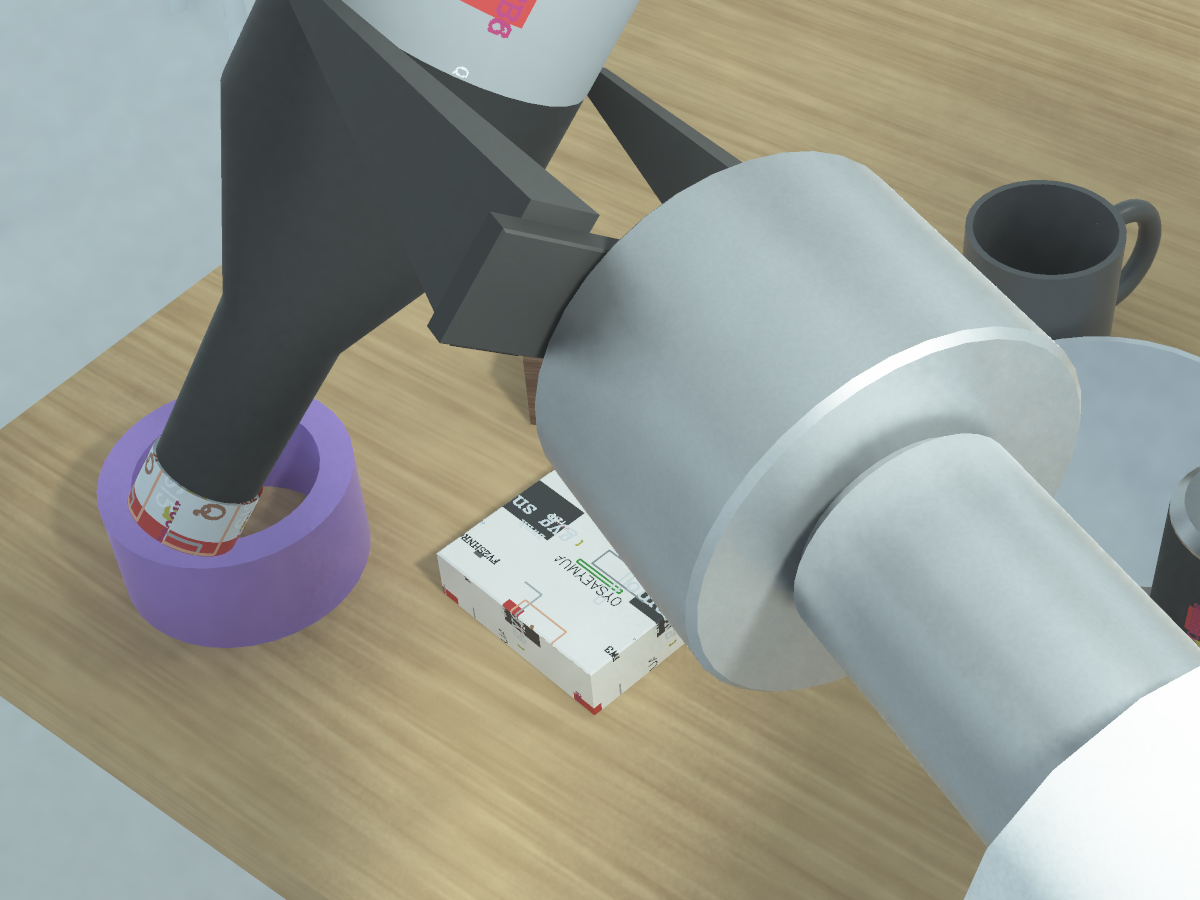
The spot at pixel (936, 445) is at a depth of 319 mm.
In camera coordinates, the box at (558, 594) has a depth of 760 mm.
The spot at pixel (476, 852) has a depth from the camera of 709 mm.
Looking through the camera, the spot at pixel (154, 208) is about 2512 mm away.
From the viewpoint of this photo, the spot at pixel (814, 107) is 1018 mm away.
